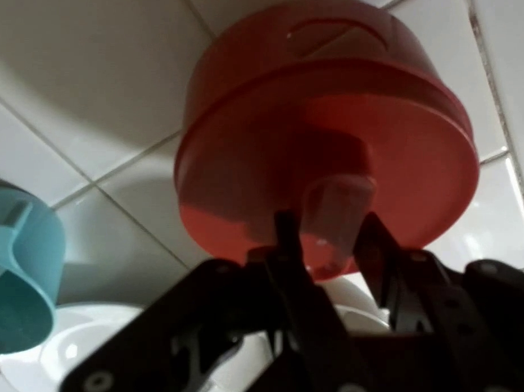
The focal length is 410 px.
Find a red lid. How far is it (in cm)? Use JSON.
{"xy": [327, 137], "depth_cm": 13.7}
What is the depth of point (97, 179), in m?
0.247
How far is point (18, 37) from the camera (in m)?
0.195
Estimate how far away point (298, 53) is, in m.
0.148
